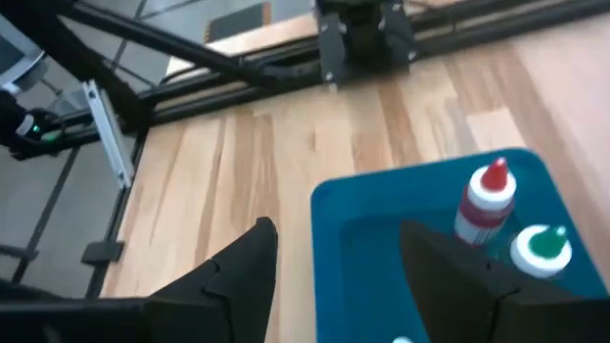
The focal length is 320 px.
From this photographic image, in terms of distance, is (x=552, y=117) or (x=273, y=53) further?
(x=273, y=53)

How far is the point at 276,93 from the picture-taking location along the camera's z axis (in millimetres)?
463

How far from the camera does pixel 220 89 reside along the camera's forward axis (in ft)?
1.631

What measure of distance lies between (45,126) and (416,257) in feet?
2.306

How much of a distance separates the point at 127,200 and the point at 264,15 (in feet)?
6.817

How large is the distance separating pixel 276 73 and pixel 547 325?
437mm

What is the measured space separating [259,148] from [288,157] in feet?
0.153

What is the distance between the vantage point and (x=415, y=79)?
15.92 inches

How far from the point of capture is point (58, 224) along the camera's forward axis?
1.706 meters

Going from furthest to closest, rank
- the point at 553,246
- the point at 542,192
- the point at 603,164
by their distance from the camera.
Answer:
the point at 603,164, the point at 542,192, the point at 553,246

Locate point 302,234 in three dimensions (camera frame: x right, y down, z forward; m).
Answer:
(-0.003, 0.068, 0.341)

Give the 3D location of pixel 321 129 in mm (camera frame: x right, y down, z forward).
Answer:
(21, -53, 408)

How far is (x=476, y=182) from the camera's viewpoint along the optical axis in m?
0.212

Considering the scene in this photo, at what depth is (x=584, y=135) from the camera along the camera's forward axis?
30.4 cm

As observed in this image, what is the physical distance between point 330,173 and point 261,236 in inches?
11.18

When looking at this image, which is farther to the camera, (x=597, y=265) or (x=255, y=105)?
(x=255, y=105)

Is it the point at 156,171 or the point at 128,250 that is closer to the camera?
the point at 128,250

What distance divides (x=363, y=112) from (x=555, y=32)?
246mm

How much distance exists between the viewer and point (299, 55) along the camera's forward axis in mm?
478

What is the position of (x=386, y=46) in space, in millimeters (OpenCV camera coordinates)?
(104, -159, 405)

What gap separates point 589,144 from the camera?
11.74 inches

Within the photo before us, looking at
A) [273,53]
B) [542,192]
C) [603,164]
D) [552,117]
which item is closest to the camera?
[542,192]

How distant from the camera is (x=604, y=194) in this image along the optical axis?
273 millimetres
